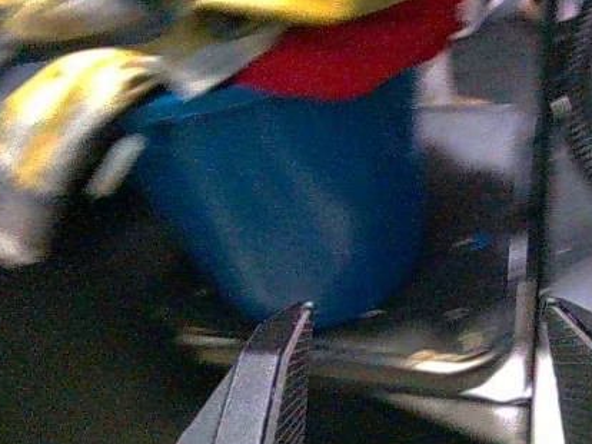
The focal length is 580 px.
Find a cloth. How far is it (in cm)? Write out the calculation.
Location: (326, 63)
Edge pixels: (240, 84), (459, 28)
Apparent size = sqrt((459 - 240)^2 + (84 - 28)^2) = 226 px
True size ≈ 14.3 cm
Distance = focal length * true size / apparent size = 580 * 14.3 / 226 = 36.7 cm
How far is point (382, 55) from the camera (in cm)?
34.3
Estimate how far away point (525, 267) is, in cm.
54.6
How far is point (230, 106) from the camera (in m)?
0.361
